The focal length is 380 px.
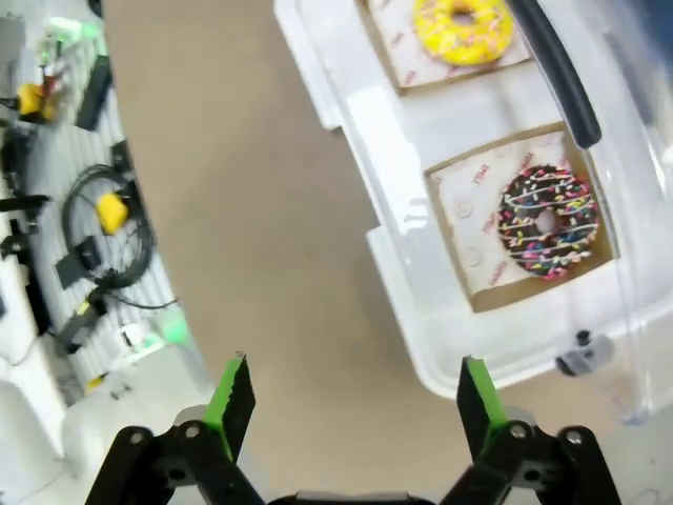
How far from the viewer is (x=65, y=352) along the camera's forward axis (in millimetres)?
662

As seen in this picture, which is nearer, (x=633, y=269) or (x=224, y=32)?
(x=633, y=269)

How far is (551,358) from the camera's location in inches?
12.29

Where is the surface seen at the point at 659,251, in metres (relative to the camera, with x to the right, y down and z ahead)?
(0.324, -0.009, 0.285)

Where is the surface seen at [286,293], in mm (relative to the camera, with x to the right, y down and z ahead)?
(-53, 33, 389)

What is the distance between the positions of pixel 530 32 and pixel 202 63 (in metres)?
0.364

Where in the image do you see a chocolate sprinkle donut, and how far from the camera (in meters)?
(548, 221), 0.289 meters

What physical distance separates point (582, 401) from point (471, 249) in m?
0.215

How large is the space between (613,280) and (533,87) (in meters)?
0.200

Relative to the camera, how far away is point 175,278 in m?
0.420

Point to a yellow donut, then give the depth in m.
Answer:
(462, 26), 0.279 m

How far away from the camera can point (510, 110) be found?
1.013 feet

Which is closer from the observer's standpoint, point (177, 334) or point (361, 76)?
point (361, 76)

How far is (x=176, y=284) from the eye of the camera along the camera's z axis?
42.1cm

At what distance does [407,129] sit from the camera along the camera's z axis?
33.3 cm

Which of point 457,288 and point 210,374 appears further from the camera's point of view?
point 210,374

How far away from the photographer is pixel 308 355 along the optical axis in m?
0.394

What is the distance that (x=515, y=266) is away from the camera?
0.325 meters

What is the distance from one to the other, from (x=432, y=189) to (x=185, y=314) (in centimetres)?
30.7
